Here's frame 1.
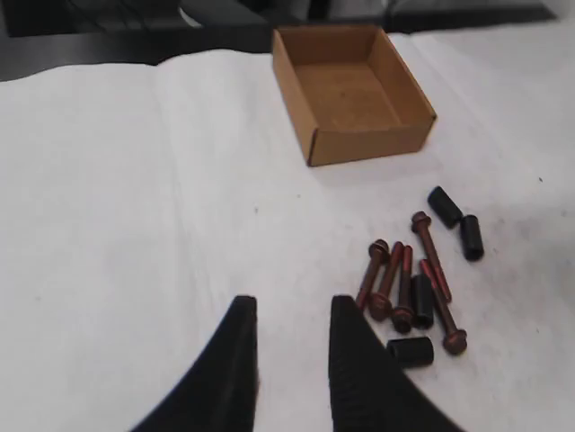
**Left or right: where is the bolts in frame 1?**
right

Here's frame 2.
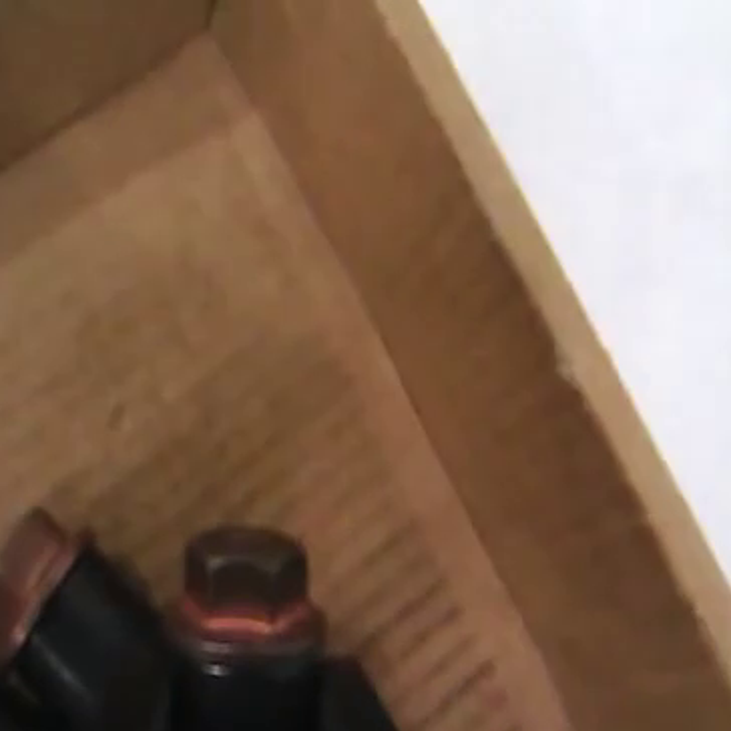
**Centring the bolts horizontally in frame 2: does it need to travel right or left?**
right

